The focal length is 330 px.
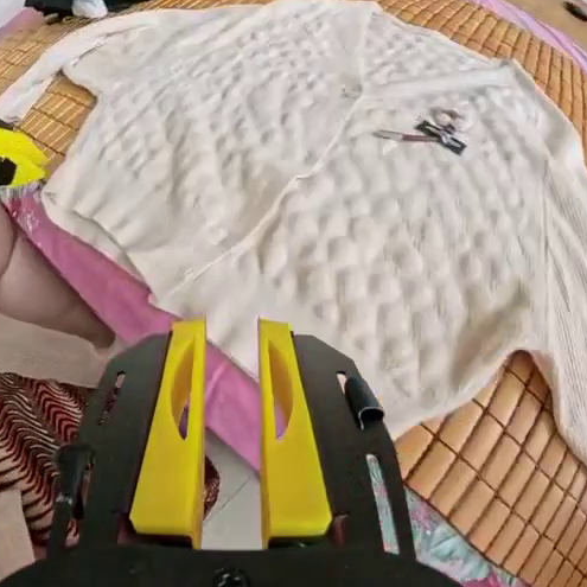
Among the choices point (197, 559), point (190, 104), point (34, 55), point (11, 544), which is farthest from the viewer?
point (34, 55)

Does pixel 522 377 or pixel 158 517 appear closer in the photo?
pixel 158 517

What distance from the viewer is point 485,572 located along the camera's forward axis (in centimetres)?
19.5

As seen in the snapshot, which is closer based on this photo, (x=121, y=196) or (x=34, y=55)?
(x=121, y=196)

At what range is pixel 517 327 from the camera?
234 mm

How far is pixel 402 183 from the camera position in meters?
0.295

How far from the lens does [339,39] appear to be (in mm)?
404

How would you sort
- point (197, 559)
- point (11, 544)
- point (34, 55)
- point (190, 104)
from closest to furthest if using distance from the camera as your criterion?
point (197, 559) → point (11, 544) → point (190, 104) → point (34, 55)

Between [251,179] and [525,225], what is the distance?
261 millimetres

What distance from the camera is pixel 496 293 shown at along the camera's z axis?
0.838 ft

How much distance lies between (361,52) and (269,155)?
0.251 m

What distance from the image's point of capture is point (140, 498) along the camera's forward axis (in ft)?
0.178

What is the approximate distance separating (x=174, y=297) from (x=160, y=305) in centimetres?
1.4

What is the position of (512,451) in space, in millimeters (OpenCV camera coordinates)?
(185, 121, 226)

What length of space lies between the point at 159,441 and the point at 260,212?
0.747 ft

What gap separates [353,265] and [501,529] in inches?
9.77

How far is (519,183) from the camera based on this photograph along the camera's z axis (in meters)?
0.300

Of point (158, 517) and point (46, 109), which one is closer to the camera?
point (158, 517)

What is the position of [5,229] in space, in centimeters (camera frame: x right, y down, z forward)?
(-40.1, -10.3, 35.5)

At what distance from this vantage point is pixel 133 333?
0.267 metres

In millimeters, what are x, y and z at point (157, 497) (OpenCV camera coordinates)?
(-26, 41, 55)

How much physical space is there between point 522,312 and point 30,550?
0.454 meters

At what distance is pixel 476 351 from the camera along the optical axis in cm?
23.7
